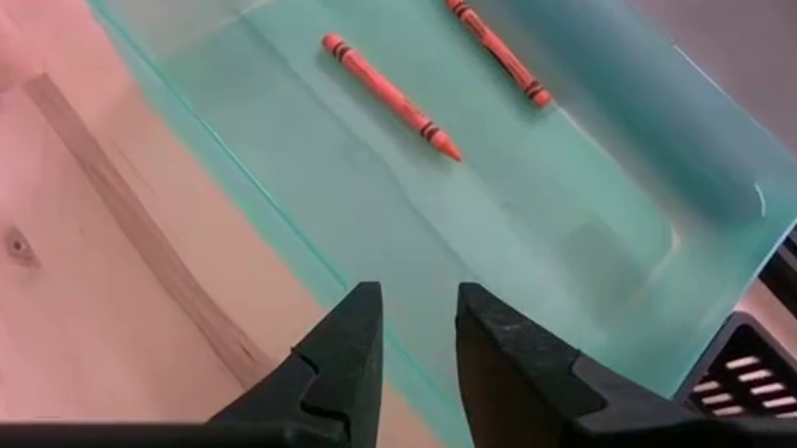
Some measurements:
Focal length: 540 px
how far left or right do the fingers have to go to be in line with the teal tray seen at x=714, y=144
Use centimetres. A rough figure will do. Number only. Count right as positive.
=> 14
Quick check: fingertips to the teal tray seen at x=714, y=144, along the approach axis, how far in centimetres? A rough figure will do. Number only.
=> 15
